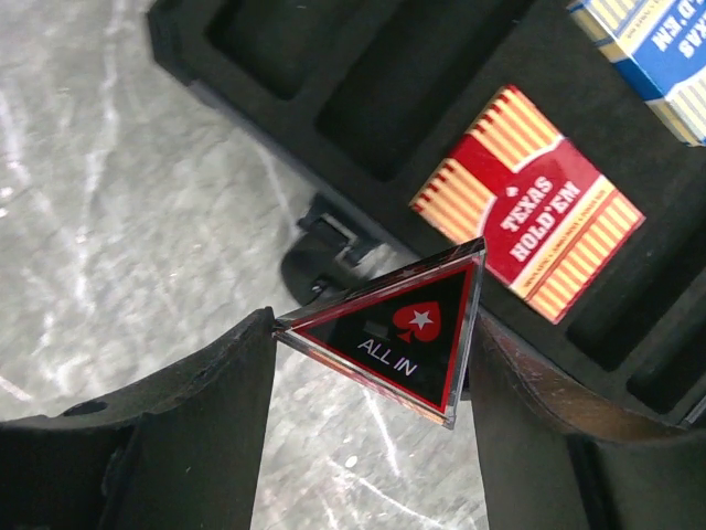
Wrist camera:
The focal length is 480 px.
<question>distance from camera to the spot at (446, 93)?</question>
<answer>8.5 in.</answer>
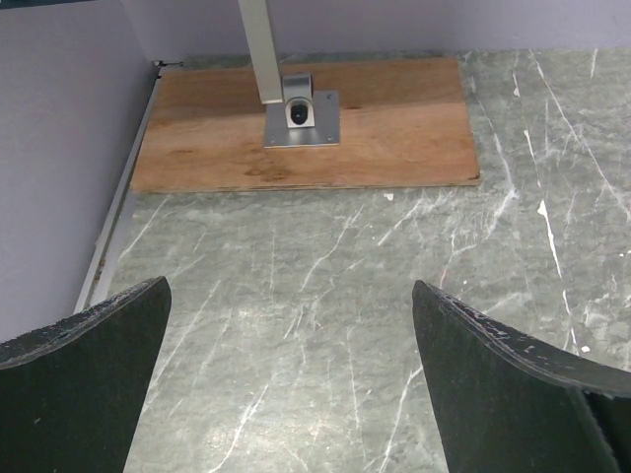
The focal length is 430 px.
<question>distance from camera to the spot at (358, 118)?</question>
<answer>22.6 in.</answer>
